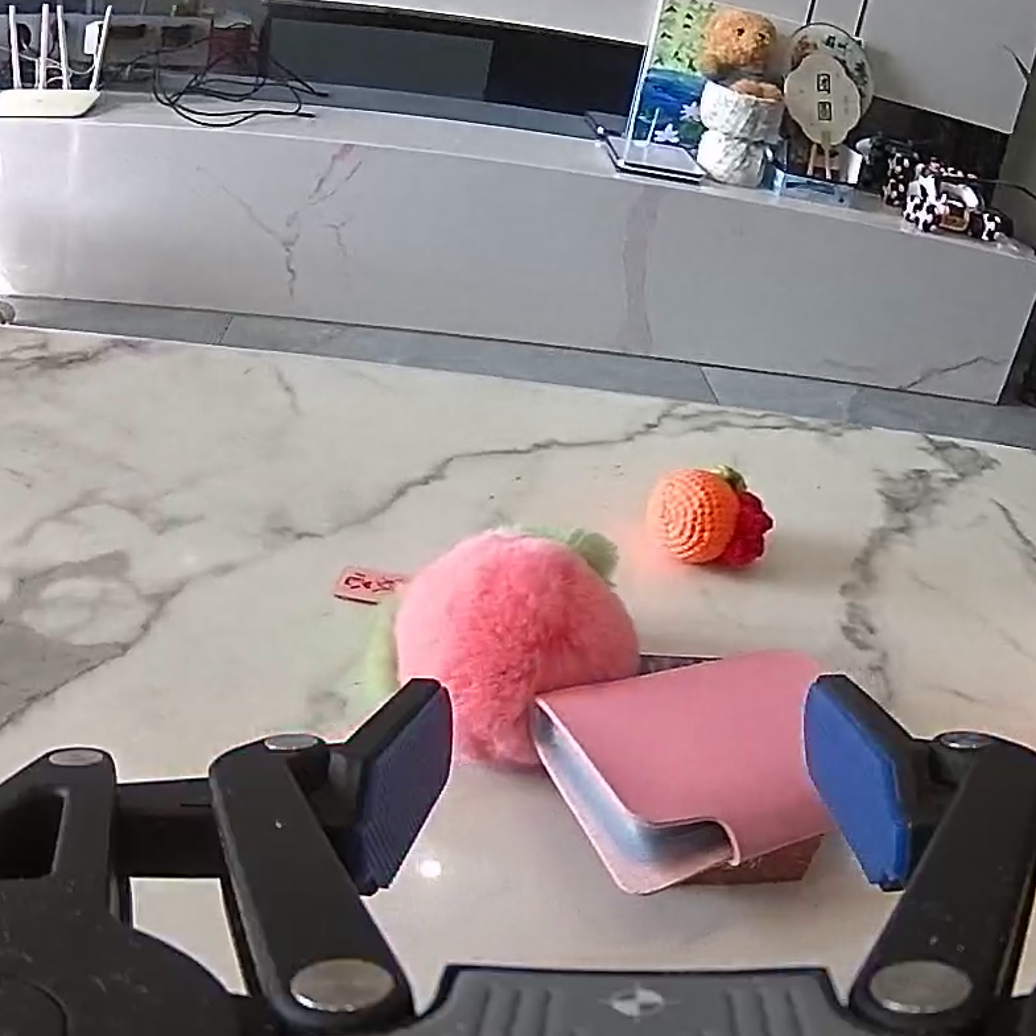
For someone opposite the camera, to bring the fluffy pink plush fruit at x=511, y=646 closer to the pink wallet, should I say move it to your right or left? Answer in JSON.
Answer: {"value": "left"}
Suppose a detector swapped the horizontal pixel positions of the fluffy pink plush fruit at x=511, y=646 and the pink wallet, with x growing rightward. Would the x-value it gives the pink wallet be too large or too small? Answer in JSON.
Answer: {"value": "too small"}
For which would a laser rangefinder at the camera measure a longer light flight time: the pink wallet or the small orange crocheted fruit at x=697, y=514? Answer in JSON.
Answer: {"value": "the small orange crocheted fruit"}
If the small orange crocheted fruit at x=697, y=514 had to be moved to sit on the centre marker, should it go right or left? Answer in JSON.
Answer: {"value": "left"}
For the small orange crocheted fruit at x=697, y=514 to come late in a sideways sweep across the picture, which side should the sweep start on, right or left? Answer in JSON.
Answer: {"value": "left"}
A list sorted from nearest to farthest from the camera puts the small orange crocheted fruit at x=697, y=514 before the pink wallet. Is that order wrong or correct? Answer in JSON.
Answer: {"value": "wrong"}
